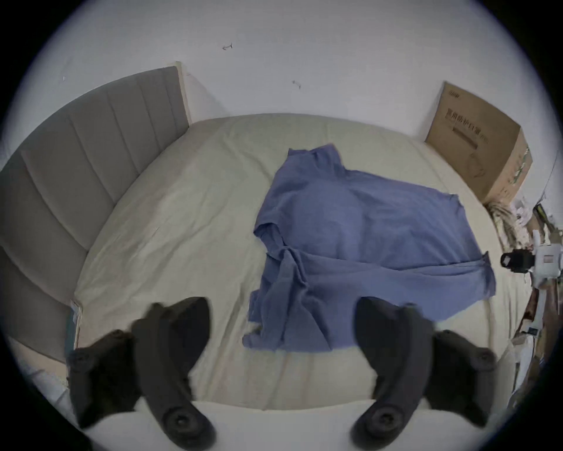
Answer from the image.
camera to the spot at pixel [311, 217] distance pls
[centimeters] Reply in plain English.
The range from the camera to the spot at pixel [311, 217] is 28.0 centimeters.
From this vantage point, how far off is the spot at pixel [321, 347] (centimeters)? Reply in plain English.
The distance from the camera to the spot at pixel [321, 347] is 15.6 centimeters.
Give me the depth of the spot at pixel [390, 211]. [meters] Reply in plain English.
The spot at pixel [390, 211] sits 0.285 meters from the camera.
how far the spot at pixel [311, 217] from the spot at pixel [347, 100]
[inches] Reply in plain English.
The 3D distance between the spot at pixel [311, 217] and the spot at pixel [347, 100] comes to 32.1 inches.
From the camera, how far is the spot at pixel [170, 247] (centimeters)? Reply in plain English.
Looking through the camera, the spot at pixel [170, 247] is about 24.8 centimeters away.
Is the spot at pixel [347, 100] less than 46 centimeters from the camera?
No.
